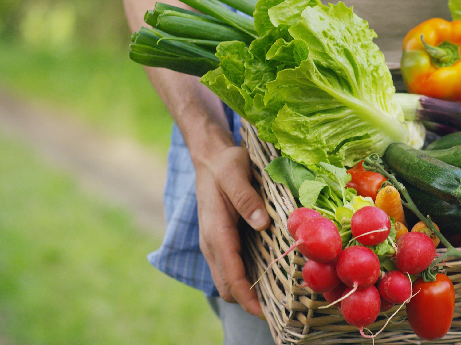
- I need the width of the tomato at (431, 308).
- roughly 3.7 cm
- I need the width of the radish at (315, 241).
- roughly 3.3 cm
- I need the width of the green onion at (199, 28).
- roughly 1.7 cm
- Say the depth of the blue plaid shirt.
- roughly 81.2 cm
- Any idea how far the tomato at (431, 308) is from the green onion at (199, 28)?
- roughly 32.7 cm
